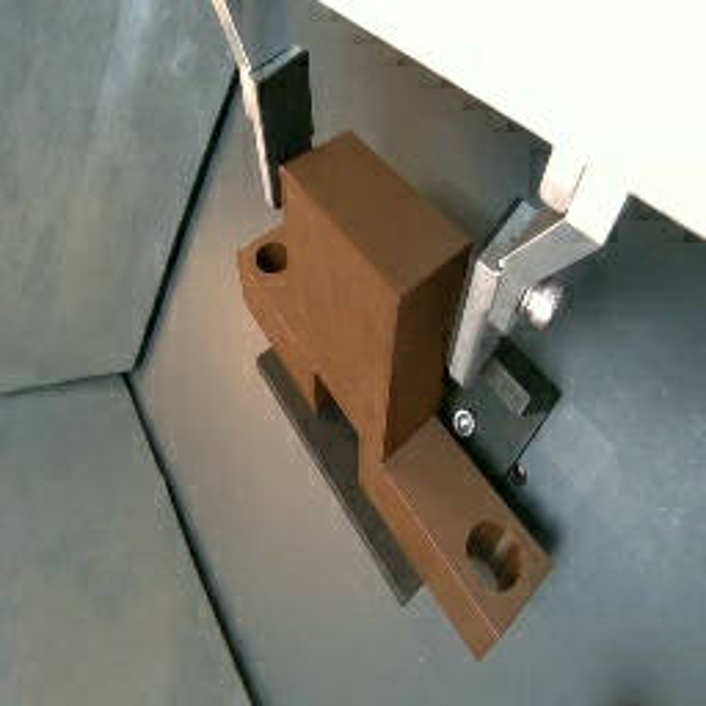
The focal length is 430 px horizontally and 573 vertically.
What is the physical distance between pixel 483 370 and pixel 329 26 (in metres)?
0.20

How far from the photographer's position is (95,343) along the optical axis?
0.37 m

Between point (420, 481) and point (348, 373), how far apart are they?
0.04 m

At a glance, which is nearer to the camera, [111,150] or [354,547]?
[354,547]

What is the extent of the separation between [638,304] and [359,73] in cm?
17.0

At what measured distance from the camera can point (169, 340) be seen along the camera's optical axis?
0.35 meters

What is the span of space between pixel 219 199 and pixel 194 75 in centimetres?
6.5

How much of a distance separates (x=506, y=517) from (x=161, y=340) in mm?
300

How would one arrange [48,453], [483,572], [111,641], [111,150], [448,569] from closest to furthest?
[448,569] < [483,572] < [111,641] < [111,150] < [48,453]

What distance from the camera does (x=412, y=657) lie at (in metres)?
0.21

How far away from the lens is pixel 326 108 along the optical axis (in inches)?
10.19

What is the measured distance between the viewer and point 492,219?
0.646 ft

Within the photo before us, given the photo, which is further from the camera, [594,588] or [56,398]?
[56,398]

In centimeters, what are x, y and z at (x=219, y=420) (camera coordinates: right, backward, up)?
(-9.2, -31.3, -3.7)

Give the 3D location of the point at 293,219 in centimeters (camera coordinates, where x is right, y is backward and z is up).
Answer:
(-1.8, -15.4, 3.6)

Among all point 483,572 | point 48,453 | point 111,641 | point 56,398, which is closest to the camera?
point 483,572

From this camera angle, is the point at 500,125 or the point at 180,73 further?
the point at 180,73

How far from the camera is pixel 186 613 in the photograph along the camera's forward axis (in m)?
0.30

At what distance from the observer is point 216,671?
282 mm

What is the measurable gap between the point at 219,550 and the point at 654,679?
255mm

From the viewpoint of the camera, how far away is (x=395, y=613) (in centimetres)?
22.1

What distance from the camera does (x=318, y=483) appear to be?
255 millimetres

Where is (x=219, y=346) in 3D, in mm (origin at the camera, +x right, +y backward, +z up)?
(-92, -315, 3)
